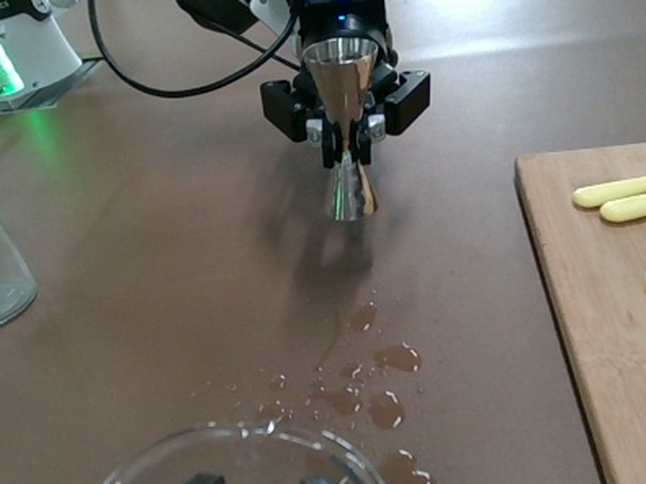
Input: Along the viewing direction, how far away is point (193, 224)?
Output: 57.9 cm
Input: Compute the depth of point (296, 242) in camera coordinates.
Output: 52.8 cm
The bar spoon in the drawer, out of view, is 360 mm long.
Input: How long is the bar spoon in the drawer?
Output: 360 mm
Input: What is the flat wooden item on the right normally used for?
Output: It is normally used as a surface for cutting food.
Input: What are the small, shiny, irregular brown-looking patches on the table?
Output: They are drops and small puddles of spilled liquid.
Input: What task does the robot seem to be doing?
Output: It seems to be measuring or pouring liquid to make a drink.
